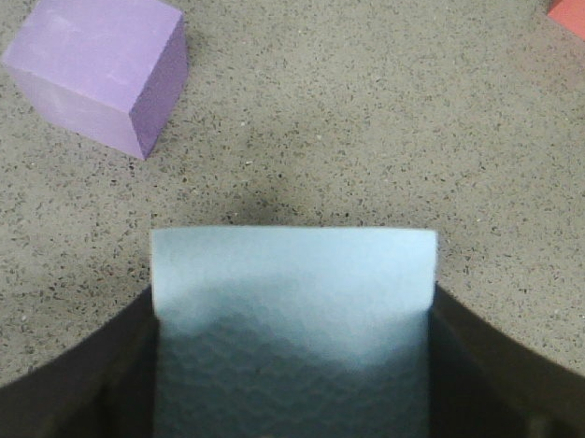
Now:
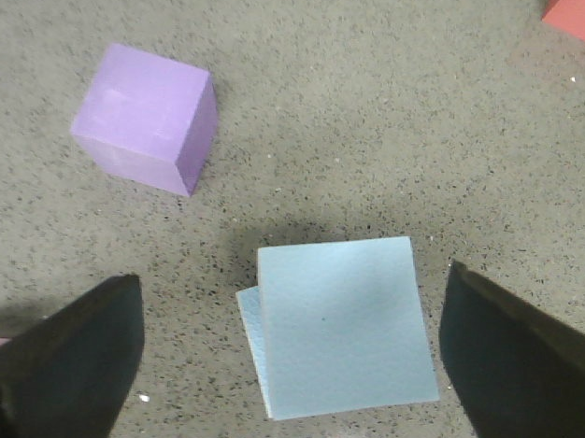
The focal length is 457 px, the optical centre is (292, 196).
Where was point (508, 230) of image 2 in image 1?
[495, 232]
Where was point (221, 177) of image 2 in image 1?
[185, 142]
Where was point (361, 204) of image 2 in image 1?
[340, 189]
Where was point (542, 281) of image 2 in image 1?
[525, 291]
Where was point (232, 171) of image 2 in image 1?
[198, 136]
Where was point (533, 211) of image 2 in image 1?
[522, 215]
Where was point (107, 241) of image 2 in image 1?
[38, 201]
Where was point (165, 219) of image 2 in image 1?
[112, 182]
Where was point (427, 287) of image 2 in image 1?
hidden
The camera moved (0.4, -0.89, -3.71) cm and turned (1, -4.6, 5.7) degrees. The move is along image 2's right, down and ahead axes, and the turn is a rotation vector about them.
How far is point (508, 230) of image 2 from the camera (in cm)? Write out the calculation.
Same point in image 1: (495, 232)
Lens distortion: small
With the camera's turn undone = (495, 232) rotated by (-1, 4.6, -5.7) degrees = (544, 219)
Parallax in x = 544 - 508 = 36 px
Pixels from centre = 544 - 292 = 252 px
Depth = (focal length * move right - pixels from centre * move ahead) / parallax = (457 * 0.4 - 252 * (-3.71)) / 36 = (182.8 - (-934.92)) / 36 = 1117.72 / 36 = 31.0 cm
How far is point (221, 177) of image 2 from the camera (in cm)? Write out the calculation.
Same point in image 1: (185, 142)
Lens distortion: small
With the camera's turn undone = (185, 142) rotated by (-1, 4.6, -5.7) degrees = (219, 160)
Parallax in y = 160 - 177 = -17 px
Pixels from centre = 160 - 196 = -36 px
Depth = (focal length * move down - pixels from centre * move ahead) / parallax = (457 * (-0.89) - (-36) * (-3.71)) / (-17) = (-406.73 - 133.56) / (-17) = -540.29 / (-17) = 31.8 cm
